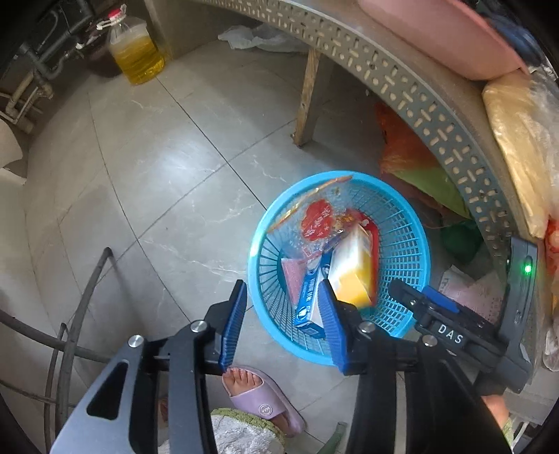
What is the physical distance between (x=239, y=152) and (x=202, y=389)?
1.567ft

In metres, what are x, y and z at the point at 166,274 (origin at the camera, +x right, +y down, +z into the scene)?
(-0.243, 0.093, 0.417)

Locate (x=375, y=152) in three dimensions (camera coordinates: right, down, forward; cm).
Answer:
(24.2, -20.0, 46.7)

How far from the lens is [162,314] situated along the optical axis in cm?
40.6

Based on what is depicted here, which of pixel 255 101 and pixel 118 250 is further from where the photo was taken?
pixel 255 101

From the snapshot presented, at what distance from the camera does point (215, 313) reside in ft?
0.294

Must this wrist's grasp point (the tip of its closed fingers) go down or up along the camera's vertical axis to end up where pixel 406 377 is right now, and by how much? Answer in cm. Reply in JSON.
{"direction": "down", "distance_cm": 2.3}

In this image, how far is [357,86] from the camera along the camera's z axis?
48.7cm

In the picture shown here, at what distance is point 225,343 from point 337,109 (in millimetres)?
573

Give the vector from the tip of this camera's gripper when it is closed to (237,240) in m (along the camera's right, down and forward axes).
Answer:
(-0.082, -0.019, 0.302)

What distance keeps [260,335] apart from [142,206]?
401 mm

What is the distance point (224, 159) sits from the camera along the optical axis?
1.504 feet

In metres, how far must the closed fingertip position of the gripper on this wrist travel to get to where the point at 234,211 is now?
0.334

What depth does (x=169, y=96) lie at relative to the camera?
0.487 m

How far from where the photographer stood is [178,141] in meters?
0.464

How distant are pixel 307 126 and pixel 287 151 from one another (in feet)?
0.284

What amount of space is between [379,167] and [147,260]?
0.591m

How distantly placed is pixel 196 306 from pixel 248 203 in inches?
9.67

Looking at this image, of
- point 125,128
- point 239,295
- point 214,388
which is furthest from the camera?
point 125,128

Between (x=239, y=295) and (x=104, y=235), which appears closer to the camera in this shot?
(x=239, y=295)

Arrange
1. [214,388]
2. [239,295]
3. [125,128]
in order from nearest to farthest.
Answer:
[239,295] → [214,388] → [125,128]

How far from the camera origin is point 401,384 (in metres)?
0.382

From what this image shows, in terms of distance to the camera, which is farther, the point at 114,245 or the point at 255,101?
the point at 255,101

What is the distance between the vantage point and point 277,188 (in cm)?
45.3

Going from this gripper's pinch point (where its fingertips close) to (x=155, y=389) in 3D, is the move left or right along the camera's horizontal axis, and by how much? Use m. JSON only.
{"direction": "left", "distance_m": 0.046}

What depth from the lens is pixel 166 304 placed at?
0.409 m

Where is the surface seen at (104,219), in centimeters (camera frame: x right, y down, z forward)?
(-46.5, -3.5, 43.4)
